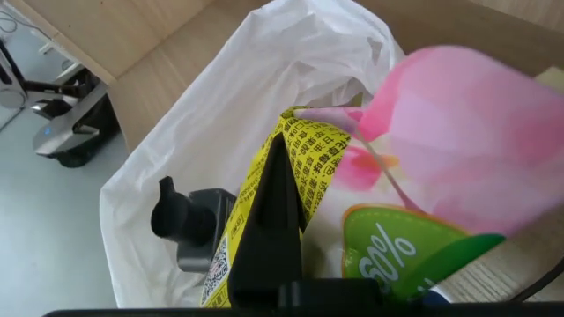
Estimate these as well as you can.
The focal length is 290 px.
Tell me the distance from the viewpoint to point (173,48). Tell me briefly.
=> 1.7 ft or so.
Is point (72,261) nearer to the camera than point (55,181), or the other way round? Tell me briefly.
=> Point (72,261), it seems.
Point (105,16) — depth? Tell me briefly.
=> About 1.6 ft from the camera.
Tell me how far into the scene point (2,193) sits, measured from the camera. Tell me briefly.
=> I'd estimate 5.8 ft.
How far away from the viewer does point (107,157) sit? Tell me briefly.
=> I'd estimate 5.3 ft.
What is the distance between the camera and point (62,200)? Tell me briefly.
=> It's 5.1 ft away.
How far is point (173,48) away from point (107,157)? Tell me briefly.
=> Close to 4.4 ft.
